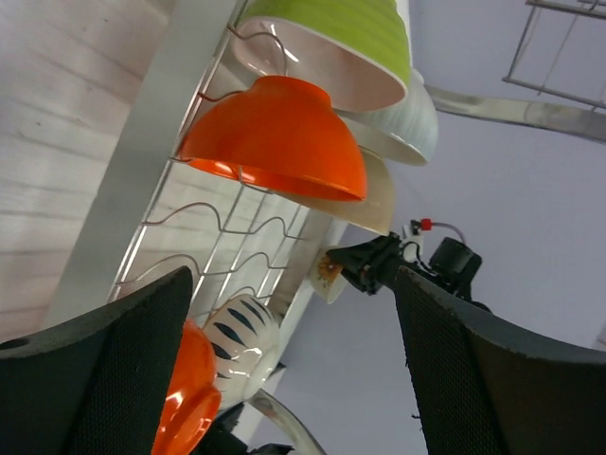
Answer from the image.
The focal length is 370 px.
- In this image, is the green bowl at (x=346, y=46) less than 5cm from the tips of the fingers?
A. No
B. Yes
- A
